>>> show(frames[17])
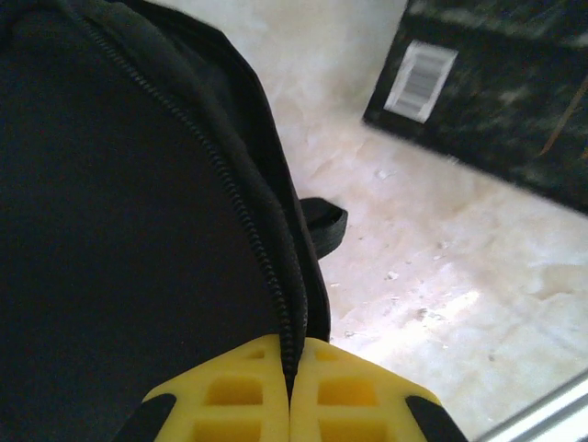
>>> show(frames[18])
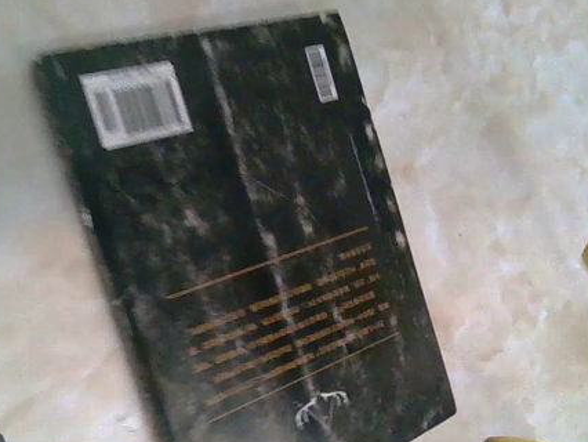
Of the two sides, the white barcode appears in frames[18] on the left.
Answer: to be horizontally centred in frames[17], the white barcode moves left.
